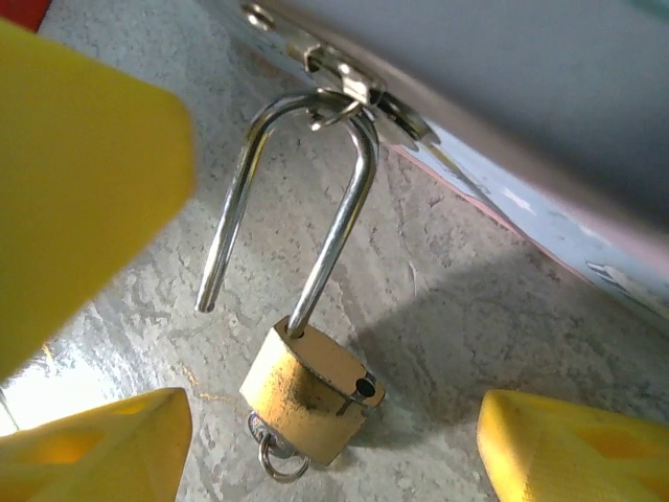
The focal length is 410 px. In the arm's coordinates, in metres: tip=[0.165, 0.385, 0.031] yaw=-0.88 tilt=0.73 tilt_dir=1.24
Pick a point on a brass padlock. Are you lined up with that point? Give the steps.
Brass padlock: at (309, 394)
Going straight down, the gripper lands at: (340, 406)
Offset right in the image ≈ -0.005 m
Offset up in the image ≈ 0.004 m
Image right, in the arm's axes = (cos(yaw), sin(yaw)) = (cos(-0.88), sin(-0.88)) = (0.637, -0.771)
Image up, in the arm's axes = (-sin(yaw), cos(yaw)) = (0.771, 0.637)
Move = offset right × image right + offset up × image up = -0.005 × (0.637, -0.771) + 0.004 × (0.771, 0.637) = (0.000, 0.006) m
Goal = tip + move = (0.165, 0.385) + (0.000, 0.006) = (0.165, 0.391) m
Length of the move = √(0.000² + 0.006²) = 0.006 m
Lined up (within 0.02 m)? 0.006 < 0.02, so yes
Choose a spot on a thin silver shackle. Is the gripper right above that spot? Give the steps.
Thin silver shackle: at (317, 99)
Going straight down, the gripper lands at: (340, 406)
Offset right in the image ≈ 0.013 m, ignoring height (the point only appears left of the landing spot because of the viewpoint)
Offset up in the image ≈ 0.055 m
Image right, in the arm's axes = (cos(yaw), sin(yaw)) = (cos(-0.88), sin(-0.88)) = (0.637, -0.771)
Image up, in the arm's axes = (-sin(yaw), cos(yaw)) = (0.771, 0.637)
Move = offset right × image right + offset up × image up = 0.013 × (0.637, -0.771) + 0.055 × (0.771, 0.637) = (0.051, 0.025) m
Goal = tip + move = (0.165, 0.385) + (0.051, 0.025) = (0.216, 0.410) m
Length of the move = √(0.051² + 0.025²) = 0.057 m
Lined up (within 0.02 m)? 0.057 ≥ 0.02, so no
